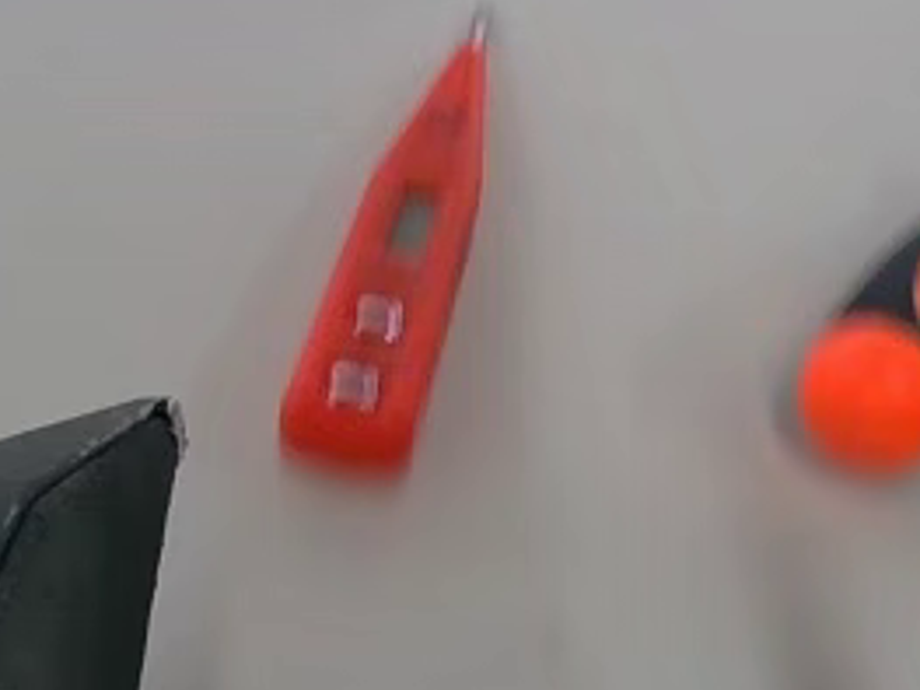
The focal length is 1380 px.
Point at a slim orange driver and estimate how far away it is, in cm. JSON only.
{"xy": [358, 394], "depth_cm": 17.6}
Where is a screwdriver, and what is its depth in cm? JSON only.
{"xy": [900, 359], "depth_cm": 18.5}
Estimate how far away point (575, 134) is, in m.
0.23
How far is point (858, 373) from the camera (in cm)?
18.5
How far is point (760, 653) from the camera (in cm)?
16.6
